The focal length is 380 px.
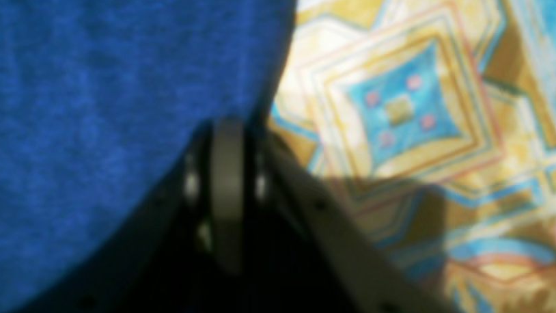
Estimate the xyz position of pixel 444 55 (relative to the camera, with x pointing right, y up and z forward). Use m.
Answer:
(0.049, 0.030, 0.119)

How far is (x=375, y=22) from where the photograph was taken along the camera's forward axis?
4.66 inches

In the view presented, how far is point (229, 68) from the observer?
0.387 ft

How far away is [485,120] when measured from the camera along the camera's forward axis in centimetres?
11.9

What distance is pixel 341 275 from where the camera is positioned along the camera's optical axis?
6.3 centimetres

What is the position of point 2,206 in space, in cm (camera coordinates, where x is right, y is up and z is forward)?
(-9.3, -1.7, 11.6)

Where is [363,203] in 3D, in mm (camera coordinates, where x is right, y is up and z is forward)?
(26, -15, 119)

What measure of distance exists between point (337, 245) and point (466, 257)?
0.068m

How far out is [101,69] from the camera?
0.117 meters

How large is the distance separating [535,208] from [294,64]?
8.3 cm

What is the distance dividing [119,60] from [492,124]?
0.116 m

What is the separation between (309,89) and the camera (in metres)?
0.118

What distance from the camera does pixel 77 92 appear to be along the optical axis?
0.117 m

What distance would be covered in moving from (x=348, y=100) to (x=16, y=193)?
11.3 cm

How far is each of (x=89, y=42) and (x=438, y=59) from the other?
109mm

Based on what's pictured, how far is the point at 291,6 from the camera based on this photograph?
0.387 ft

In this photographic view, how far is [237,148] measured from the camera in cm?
9.9

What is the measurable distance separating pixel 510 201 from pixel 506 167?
0.033 feet
